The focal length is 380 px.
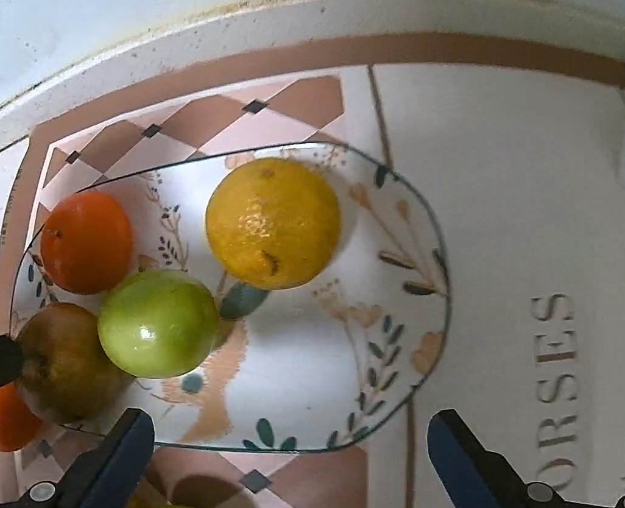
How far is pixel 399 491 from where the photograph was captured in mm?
161

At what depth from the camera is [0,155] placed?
0.304 m

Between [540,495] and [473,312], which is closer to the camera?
[540,495]

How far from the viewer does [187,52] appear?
0.260 metres

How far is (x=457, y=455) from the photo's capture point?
8.3 centimetres

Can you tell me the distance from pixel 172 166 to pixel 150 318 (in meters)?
0.101

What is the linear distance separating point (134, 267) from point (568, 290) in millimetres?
261

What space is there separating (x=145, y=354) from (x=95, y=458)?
3.10 inches

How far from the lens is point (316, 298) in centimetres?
19.2

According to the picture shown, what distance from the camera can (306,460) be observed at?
0.569ft

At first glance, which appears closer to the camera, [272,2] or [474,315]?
[474,315]

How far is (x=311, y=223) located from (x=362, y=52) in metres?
0.178

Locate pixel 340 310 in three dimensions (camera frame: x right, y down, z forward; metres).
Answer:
(0.014, 0.029, 0.188)

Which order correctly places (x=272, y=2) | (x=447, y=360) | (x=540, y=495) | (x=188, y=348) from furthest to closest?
(x=272, y=2) → (x=447, y=360) → (x=188, y=348) → (x=540, y=495)

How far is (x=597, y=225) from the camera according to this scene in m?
0.189

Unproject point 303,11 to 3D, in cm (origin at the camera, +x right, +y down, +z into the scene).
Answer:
(-0.4, -17.9, 23.5)

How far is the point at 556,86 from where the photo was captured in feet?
0.739

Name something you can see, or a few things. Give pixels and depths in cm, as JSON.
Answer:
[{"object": "oval floral plate", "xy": [388, 384], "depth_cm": 16.1}]
